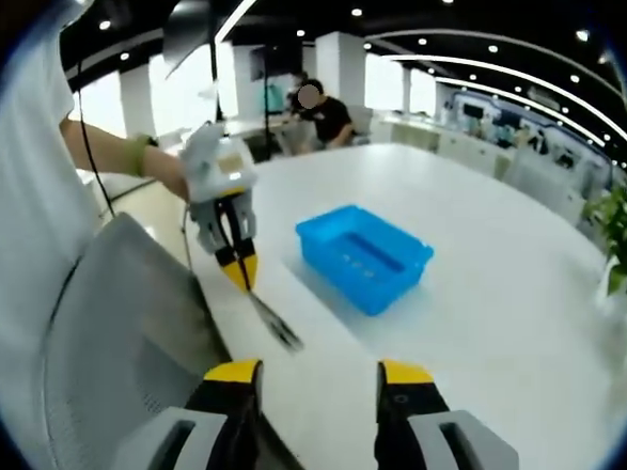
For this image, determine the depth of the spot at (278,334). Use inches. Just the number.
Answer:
9.5
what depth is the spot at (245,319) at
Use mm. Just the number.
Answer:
258
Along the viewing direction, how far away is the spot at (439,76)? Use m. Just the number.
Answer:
4.412
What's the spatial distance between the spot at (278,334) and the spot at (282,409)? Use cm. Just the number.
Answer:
9.0
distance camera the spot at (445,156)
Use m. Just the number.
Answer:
2.276
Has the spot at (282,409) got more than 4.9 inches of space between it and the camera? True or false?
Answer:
True.
